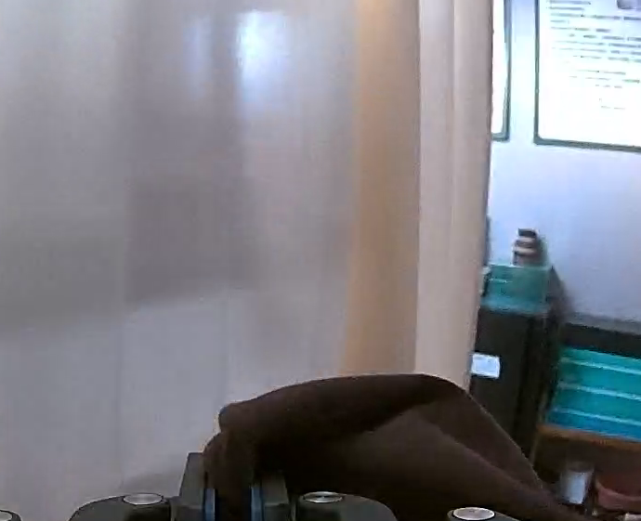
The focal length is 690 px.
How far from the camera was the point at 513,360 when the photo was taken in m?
1.703

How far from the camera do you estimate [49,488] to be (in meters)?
0.485

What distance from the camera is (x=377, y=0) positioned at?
27.13 inches

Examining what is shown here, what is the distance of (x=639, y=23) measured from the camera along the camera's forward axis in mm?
1918

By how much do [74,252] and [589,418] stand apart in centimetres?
154.6

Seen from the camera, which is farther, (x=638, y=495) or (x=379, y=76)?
(x=638, y=495)

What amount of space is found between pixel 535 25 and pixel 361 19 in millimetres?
1560

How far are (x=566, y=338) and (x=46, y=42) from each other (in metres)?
1.640

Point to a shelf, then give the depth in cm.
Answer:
[606,385], 167.3 cm

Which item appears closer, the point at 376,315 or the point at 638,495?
the point at 376,315

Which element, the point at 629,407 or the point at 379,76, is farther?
the point at 629,407

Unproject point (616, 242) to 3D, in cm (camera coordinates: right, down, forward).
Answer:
(90.3, -6.1, 197.3)

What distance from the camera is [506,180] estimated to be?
2.094m

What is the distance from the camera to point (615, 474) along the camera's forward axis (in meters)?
1.617

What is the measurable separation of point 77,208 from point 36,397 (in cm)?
14.2

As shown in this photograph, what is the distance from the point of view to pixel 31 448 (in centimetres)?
46.8

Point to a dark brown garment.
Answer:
[393, 441]

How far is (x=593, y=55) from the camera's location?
1.978 m

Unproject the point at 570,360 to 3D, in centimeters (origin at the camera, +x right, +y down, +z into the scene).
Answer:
(66.1, 25.2, 172.0)
